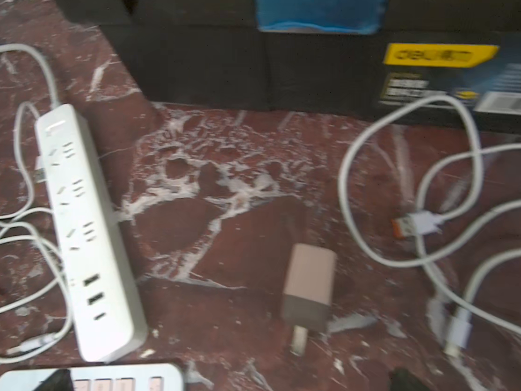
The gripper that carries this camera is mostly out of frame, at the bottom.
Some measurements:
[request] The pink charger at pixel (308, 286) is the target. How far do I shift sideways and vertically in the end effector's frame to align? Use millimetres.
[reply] You'd move 47 millimetres to the right and 37 millimetres down.
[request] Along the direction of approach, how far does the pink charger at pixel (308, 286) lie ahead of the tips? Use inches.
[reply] About 3.4 inches, forward only.
